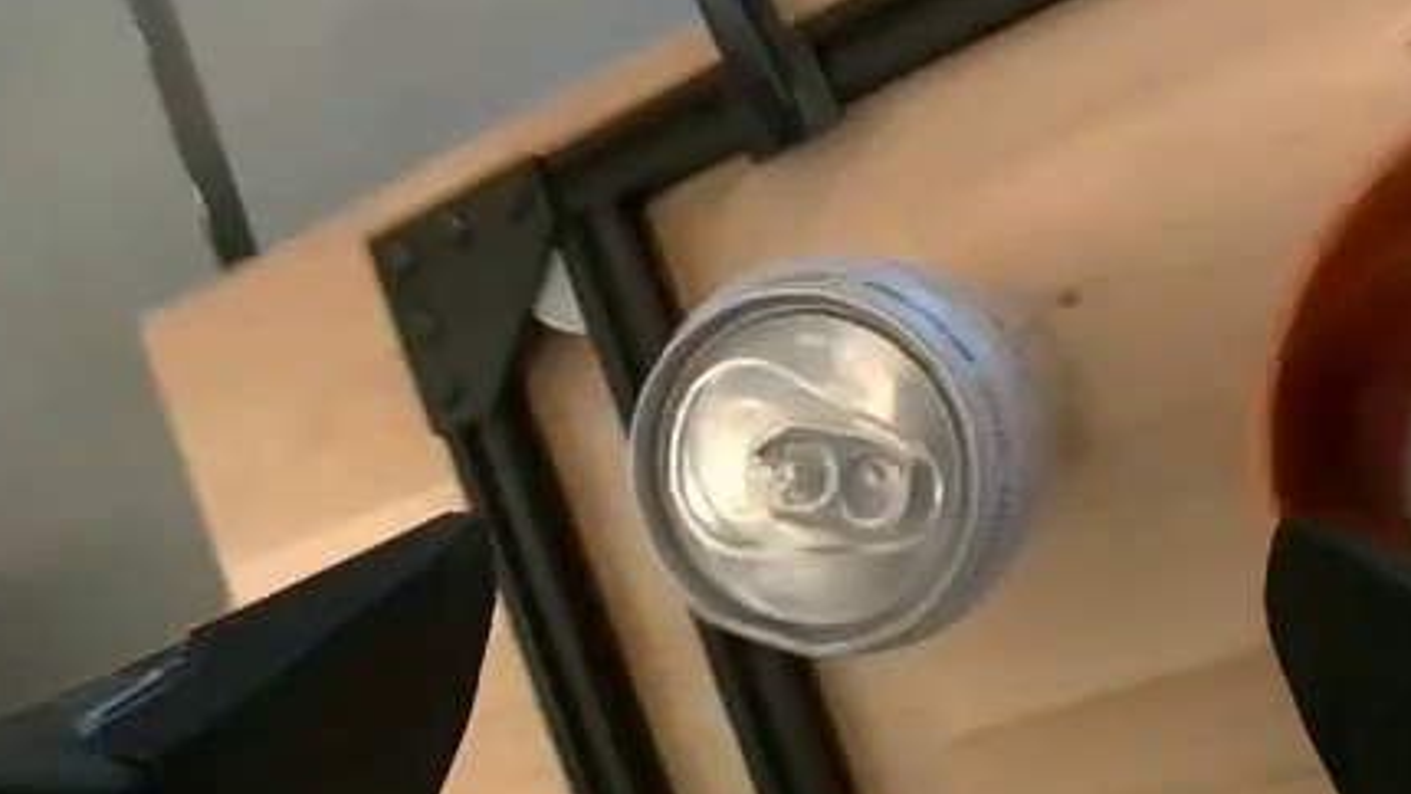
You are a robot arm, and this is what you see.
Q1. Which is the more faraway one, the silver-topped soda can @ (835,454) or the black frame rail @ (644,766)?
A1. black frame rail

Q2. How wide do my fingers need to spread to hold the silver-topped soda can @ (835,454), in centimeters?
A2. 5.4

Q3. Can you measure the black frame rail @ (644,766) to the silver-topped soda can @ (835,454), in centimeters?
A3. 19.3

